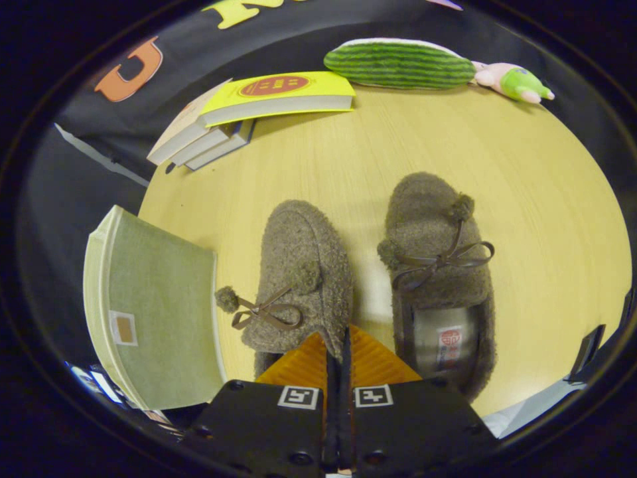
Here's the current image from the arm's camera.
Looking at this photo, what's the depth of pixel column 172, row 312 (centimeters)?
I'd estimate 20 centimeters.
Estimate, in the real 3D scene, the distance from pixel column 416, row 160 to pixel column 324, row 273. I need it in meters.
I'd say 0.21 meters.
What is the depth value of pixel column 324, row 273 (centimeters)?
The depth is 14 centimeters.
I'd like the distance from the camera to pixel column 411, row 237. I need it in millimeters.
Somewhere near 153 millimeters.
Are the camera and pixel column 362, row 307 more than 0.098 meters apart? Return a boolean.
True
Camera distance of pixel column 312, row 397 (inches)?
Its depth is about 2 inches.
